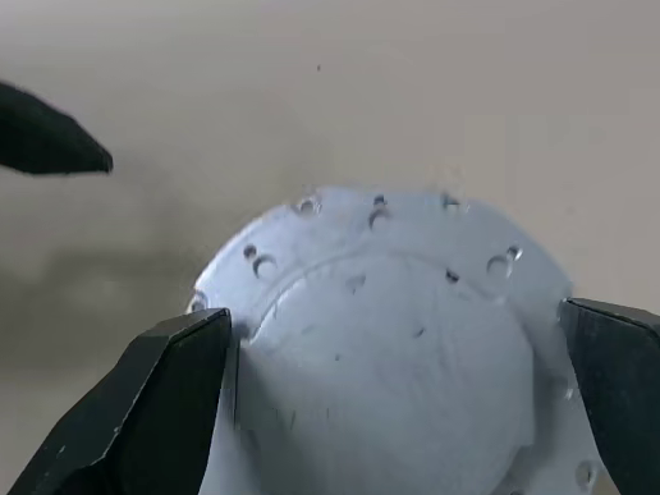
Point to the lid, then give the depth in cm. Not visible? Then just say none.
x=389, y=369, 9 cm
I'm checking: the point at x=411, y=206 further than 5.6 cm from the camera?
yes
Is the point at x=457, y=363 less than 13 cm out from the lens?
yes
